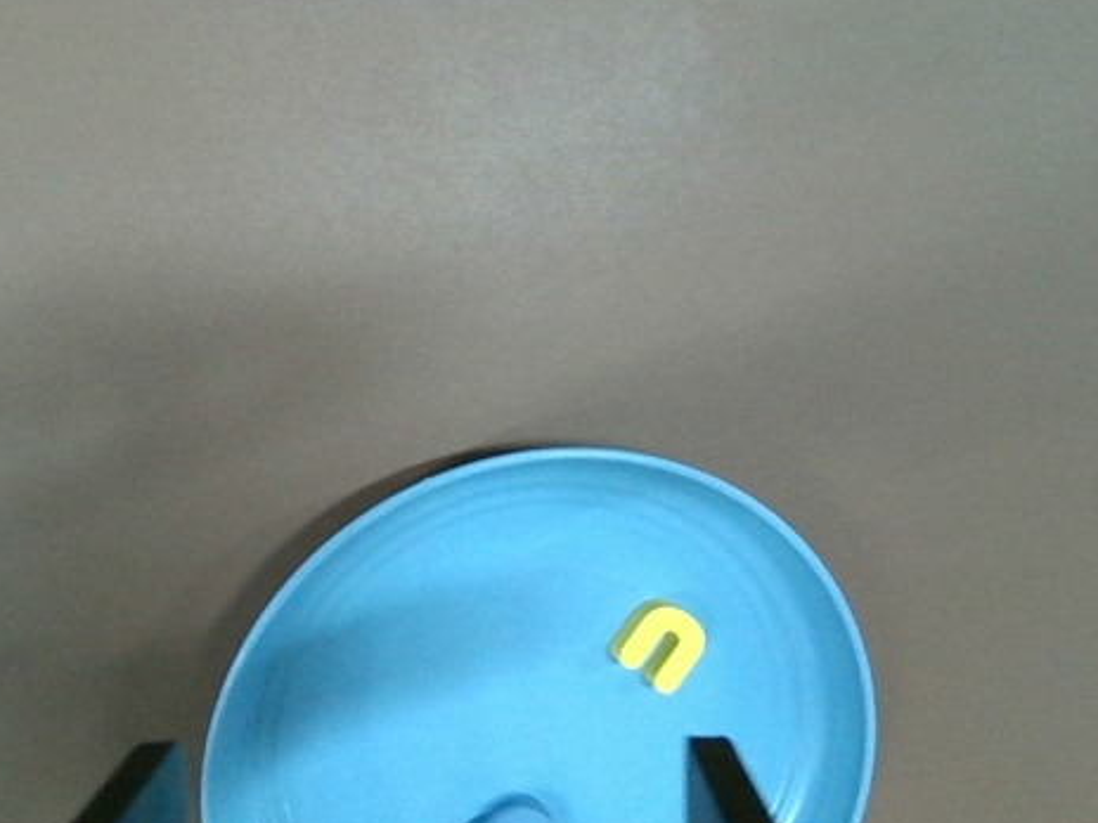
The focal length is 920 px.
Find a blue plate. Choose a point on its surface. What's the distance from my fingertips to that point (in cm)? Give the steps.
Where the fingertips would meet: pixel (437, 758), depth ≈ 16.4 cm
Blue plate: pixel (427, 679), depth ≈ 27.0 cm
Forward = object depth - fingertip depth = 27.0 - 16.4 = 10.6 cm
Right of the fingertips ≈ -1.0 cm
Down from the fingertips ≈ 1.6 cm
Total distance = √(forward² + right² + down²) = √(10.6² + (-1.0)² + 1.6²) = 10.8 cm
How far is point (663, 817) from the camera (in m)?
0.29
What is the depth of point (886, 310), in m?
0.28
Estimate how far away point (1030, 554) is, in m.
0.30
